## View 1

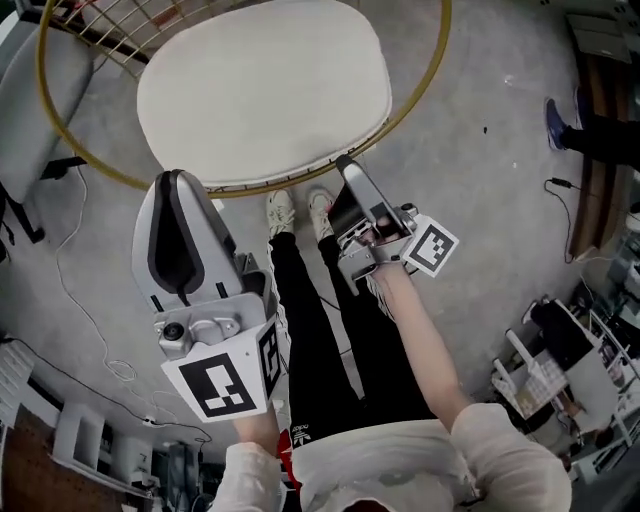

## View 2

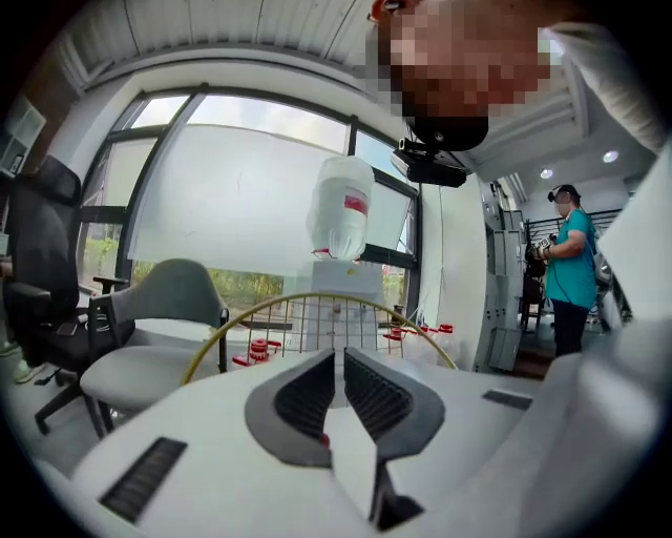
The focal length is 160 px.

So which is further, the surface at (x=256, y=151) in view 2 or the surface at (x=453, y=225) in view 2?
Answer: The surface at (x=453, y=225) in view 2 is more distant.
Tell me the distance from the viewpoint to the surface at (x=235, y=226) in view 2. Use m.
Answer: About 0.98 m.
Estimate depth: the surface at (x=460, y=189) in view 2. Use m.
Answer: The camera is 1.10 m from the surface at (x=460, y=189) in view 2.
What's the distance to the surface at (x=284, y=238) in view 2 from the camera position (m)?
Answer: Roughly 1.10 m from the viewpoint.
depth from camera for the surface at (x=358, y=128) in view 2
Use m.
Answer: About 1.35 m from the camera.
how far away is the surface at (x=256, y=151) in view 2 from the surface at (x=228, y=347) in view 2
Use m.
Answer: It's about 1.37 m.
